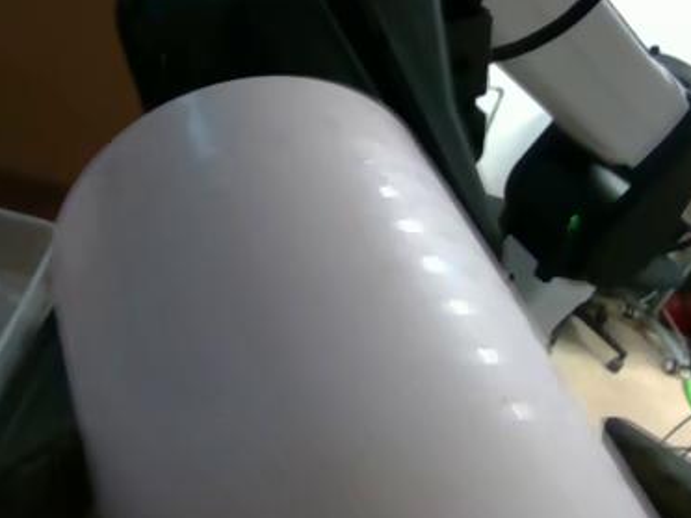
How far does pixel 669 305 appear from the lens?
3.254 m

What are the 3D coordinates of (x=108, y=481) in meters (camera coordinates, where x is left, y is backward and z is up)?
(0.032, -0.081, -0.030)

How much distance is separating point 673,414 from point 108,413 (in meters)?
3.090

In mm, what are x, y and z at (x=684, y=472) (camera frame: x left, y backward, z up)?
(-42, -74, -26)

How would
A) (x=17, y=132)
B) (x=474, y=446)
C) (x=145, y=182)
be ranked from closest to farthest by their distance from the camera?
(x=474, y=446), (x=145, y=182), (x=17, y=132)

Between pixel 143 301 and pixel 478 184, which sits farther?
pixel 478 184

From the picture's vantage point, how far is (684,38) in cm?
268.6

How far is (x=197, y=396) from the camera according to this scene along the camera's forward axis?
0.074 metres

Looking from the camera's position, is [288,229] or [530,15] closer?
[288,229]

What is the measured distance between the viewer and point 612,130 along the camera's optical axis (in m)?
0.327

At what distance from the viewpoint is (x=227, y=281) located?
3.07 inches

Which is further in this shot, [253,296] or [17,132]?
[17,132]

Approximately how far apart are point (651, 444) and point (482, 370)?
0.028m

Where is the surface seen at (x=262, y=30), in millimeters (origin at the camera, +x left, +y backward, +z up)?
(18, -133, 51)

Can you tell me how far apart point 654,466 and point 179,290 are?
0.066 m

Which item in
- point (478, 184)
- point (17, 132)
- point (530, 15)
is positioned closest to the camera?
point (478, 184)

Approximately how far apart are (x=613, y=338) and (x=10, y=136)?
294.9 centimetres

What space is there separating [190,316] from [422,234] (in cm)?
3.3

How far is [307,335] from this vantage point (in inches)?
2.90

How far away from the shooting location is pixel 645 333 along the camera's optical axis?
323.8 cm

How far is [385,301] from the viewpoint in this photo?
7.6 centimetres

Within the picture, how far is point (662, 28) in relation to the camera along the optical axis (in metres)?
2.664
